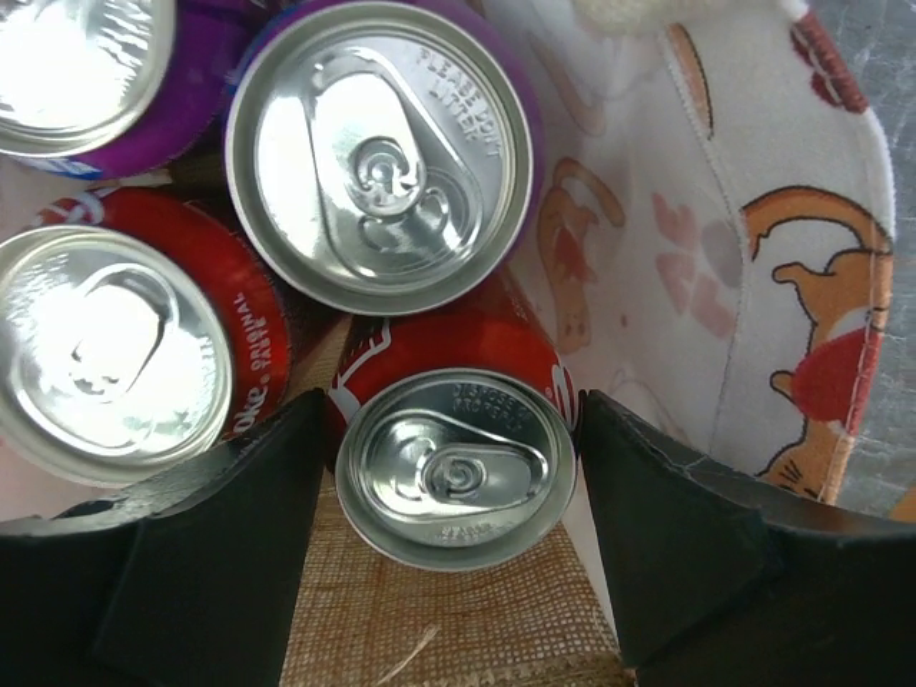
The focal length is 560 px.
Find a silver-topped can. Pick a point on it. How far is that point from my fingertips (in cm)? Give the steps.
Where the fingertips would meet: at (451, 408), depth ≈ 14.9 cm
Silver-topped can: at (382, 135), depth ≈ 9.8 cm
Forward = object depth - fingertip depth = 9.8 - 14.9 = -5.1 cm
Right of the fingertips ≈ -1.1 cm
Down from the fingertips ≈ -5.4 cm
Distance = √(forward² + right² + down²) = √((-5.1)² + (-1.1)² + (-5.4)²) = 7.5 cm
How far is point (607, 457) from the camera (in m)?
0.12
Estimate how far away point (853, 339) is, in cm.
8.7
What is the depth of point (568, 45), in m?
0.12
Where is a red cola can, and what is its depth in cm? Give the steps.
Pixel: (158, 339)
Edges: (21, 454), (232, 226)
Size in pixels = √((232 - 21)² + (454 - 226)²) = 311 px
Physical size ≈ 6.4 cm
Depth = focal length × physical size / size in pixels = 560 × 6.4 / 311 = 11.5 cm
